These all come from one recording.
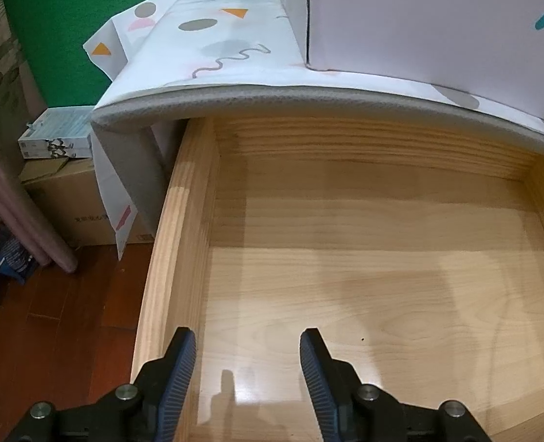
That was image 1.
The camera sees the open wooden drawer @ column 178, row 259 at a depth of 16.6 cm.
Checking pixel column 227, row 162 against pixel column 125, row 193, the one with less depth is pixel column 125, row 193.
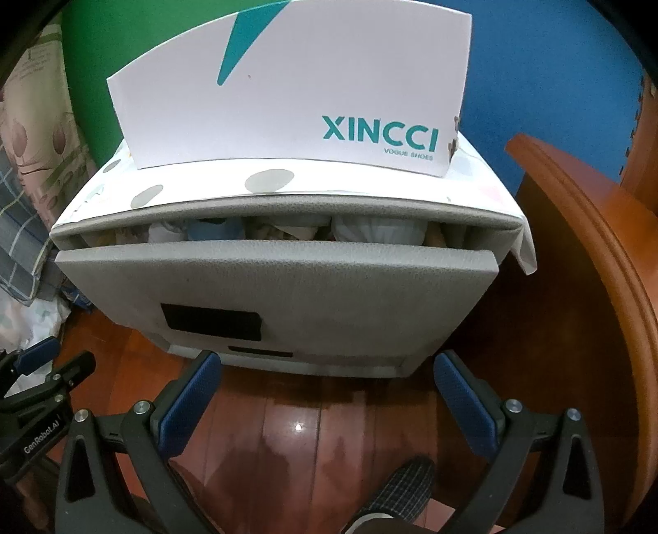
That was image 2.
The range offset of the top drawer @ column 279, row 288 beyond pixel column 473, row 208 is 3.9 cm.
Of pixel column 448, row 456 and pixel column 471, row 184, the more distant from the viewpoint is pixel column 448, row 456.
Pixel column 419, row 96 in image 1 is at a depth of 13.7 cm.
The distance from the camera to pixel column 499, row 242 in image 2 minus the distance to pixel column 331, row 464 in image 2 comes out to -27.4 cm.
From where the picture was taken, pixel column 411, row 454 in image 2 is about 44.8 cm away.
